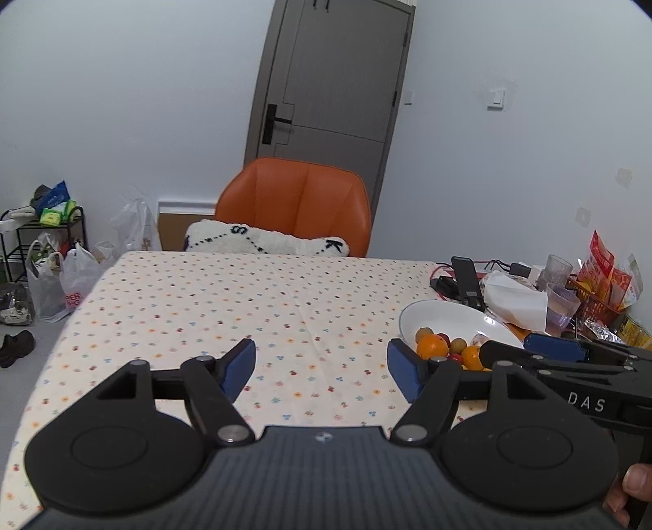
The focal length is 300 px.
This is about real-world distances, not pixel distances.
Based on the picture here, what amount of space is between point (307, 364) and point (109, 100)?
1.815 m

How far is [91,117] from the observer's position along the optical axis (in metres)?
1.177

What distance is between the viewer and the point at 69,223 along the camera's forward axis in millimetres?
1223

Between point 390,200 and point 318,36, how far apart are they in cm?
111.3

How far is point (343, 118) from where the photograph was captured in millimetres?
1651

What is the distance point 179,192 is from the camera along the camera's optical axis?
1569 mm

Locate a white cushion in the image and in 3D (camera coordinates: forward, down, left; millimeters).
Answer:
(265, 238), at (842, -98, 166)

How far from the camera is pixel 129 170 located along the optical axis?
1.408 meters

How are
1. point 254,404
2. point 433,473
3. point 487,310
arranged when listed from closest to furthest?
point 433,473, point 254,404, point 487,310

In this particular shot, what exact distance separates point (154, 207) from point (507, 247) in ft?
5.889

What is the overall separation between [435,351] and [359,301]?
17.6 cm

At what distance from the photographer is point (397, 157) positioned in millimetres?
1725

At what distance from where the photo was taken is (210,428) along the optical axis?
6.1 cm

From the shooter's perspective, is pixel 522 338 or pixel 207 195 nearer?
pixel 522 338

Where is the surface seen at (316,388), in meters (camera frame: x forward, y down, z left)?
(0.310, 0.123, 0.009)

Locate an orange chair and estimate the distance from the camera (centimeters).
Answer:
(297, 204), 93.6 centimeters

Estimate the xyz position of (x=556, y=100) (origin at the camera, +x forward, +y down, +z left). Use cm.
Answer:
(70.4, -61.7, -82.7)

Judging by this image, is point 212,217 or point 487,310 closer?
point 487,310

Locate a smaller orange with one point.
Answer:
(473, 355)

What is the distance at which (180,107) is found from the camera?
4.445 ft
